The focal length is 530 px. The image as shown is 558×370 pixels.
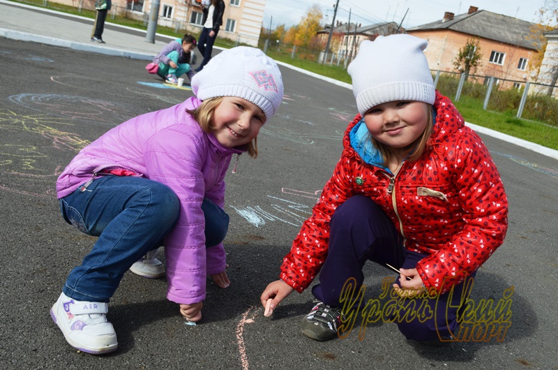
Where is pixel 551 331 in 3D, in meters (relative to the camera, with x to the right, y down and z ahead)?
(1.26, 0.68, 2.46)

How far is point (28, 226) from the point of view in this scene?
2.52 metres

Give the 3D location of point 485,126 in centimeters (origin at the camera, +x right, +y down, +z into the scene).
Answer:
(475, -134, 1220)

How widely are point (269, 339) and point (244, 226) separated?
1168mm

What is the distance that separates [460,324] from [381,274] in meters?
0.65

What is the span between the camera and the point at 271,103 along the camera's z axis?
210cm

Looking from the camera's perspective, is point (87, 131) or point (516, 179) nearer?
point (87, 131)

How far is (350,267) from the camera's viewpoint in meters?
2.08

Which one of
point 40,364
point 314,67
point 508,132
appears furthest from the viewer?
point 314,67

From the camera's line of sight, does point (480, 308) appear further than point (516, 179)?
No

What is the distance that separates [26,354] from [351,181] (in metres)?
1.32

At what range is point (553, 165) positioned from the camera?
8.45m

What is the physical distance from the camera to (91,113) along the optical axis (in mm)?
5336

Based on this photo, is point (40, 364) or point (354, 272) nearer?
point (40, 364)

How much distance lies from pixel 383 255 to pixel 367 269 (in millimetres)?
643

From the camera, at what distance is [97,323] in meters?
1.74

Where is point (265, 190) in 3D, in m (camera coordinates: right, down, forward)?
(-0.10, 0.04, 3.93)

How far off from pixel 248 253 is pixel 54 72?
571 centimetres

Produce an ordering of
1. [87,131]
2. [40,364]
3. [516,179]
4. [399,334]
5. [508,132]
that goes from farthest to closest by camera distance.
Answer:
[508,132] > [516,179] > [87,131] > [399,334] > [40,364]

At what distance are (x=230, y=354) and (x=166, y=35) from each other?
25864 mm

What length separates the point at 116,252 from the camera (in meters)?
1.78

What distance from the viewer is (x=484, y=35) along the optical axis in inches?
1869

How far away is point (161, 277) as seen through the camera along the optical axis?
7.61 feet
